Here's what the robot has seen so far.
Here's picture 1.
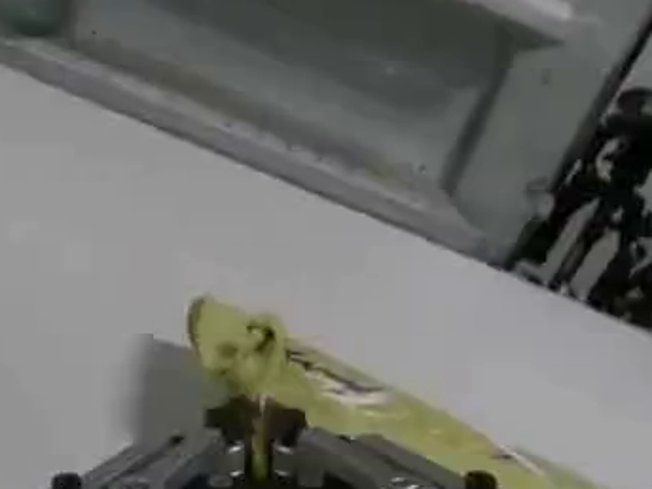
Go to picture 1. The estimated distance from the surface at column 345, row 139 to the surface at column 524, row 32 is 0.399 m.
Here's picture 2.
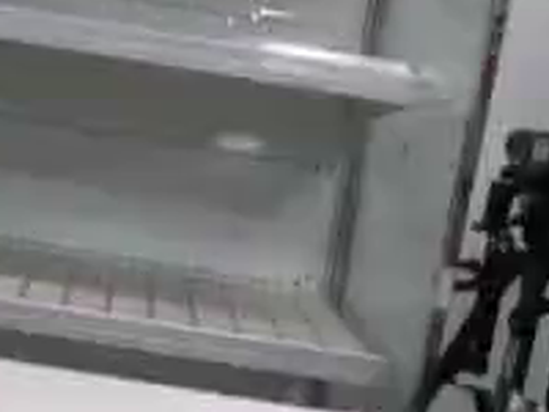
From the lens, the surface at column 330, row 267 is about 1.535 m away.
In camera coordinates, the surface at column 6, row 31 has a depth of 1.117 m.
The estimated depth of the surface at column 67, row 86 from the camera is 1.452 m.
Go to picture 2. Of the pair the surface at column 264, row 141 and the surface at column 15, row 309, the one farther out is the surface at column 264, row 141.
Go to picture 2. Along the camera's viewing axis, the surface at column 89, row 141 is 1.467 m out.
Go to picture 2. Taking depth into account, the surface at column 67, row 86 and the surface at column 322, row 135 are 0.427 m apart.
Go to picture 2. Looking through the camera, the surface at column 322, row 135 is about 1.530 m away.
